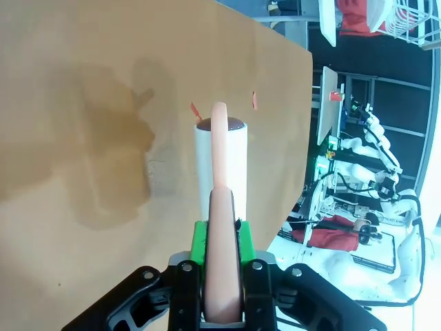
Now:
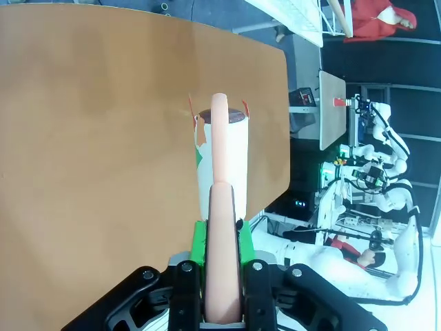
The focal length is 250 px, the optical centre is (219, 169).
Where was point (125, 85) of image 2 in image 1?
[209, 111]
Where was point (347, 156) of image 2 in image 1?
[335, 147]
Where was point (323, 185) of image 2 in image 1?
[316, 179]
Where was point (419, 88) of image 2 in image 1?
[404, 83]
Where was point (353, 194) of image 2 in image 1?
[338, 184]
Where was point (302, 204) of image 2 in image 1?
hidden
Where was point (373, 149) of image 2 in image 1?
[360, 143]
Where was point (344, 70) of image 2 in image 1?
[331, 59]
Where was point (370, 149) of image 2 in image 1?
[358, 142]
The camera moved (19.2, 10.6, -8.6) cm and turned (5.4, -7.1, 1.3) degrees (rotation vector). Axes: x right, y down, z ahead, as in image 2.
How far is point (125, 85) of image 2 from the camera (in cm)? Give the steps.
In image 1: (209, 111)
Lens distortion: too large to triangulate
Depth by eye ≈ 40.7 cm
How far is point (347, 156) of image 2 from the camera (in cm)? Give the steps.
In image 1: (335, 147)
Lens distortion: too large to triangulate
Depth by eye ≈ 244.5 cm
